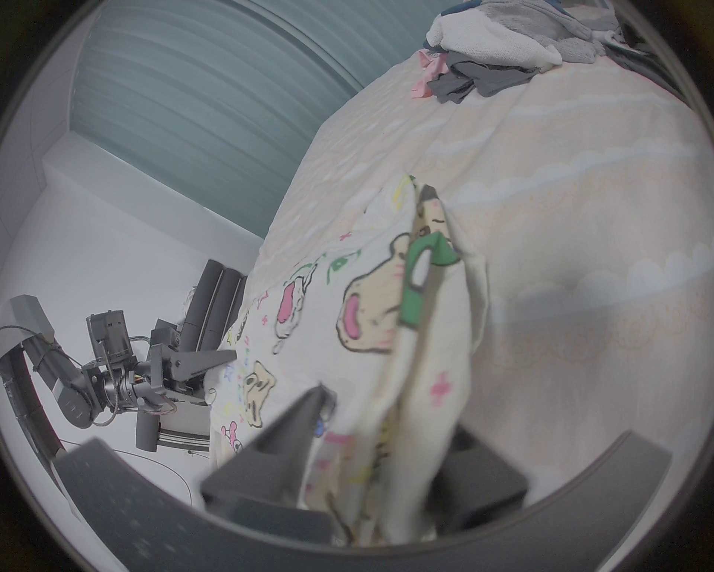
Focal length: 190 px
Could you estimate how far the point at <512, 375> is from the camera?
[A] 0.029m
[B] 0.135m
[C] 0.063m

C

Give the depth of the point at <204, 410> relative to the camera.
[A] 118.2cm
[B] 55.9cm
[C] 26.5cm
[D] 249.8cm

A

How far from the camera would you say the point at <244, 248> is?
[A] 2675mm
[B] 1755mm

B

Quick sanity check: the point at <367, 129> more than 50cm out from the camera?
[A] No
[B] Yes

A

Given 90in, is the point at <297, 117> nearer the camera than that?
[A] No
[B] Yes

B

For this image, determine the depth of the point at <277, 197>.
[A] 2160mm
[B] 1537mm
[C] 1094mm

B

